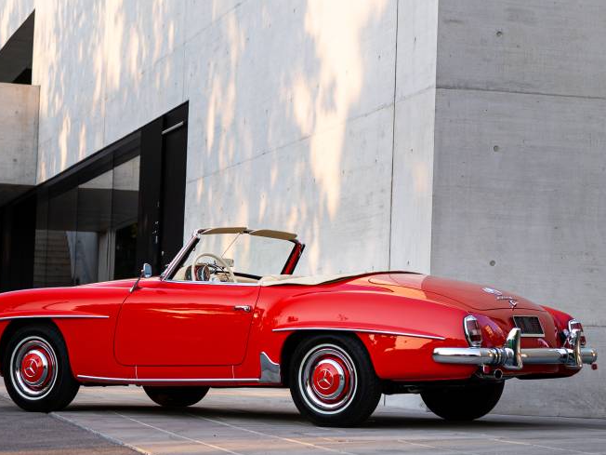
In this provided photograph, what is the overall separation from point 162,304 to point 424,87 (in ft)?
11.6

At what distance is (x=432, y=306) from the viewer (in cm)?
752

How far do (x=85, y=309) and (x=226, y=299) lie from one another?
1.11 metres

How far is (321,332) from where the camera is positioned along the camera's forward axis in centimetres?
788

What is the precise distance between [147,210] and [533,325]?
12152 millimetres

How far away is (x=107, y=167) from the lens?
22706 millimetres

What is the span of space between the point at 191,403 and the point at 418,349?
10.2 ft

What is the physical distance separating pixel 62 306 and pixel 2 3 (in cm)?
2639

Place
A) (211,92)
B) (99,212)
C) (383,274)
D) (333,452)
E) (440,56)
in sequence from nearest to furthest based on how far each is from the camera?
(333,452), (383,274), (440,56), (211,92), (99,212)

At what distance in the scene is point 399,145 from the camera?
37.4 ft

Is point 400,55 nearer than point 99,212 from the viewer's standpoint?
Yes

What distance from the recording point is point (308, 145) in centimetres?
1337

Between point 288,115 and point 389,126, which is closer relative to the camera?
point 389,126

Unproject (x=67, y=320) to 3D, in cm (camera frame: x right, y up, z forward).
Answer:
(-162, -64, 892)

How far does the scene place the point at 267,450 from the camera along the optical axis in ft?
21.8

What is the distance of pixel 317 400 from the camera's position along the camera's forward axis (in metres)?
7.91

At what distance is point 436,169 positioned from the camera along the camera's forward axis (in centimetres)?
1069

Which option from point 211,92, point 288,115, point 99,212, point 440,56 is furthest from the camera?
point 99,212

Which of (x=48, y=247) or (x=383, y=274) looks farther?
(x=48, y=247)

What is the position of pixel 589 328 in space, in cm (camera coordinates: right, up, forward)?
(240, -85, 1079)

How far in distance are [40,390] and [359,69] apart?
4801mm

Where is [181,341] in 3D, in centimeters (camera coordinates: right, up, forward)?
(-79, -74, 842)

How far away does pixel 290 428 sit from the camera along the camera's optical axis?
8003 mm
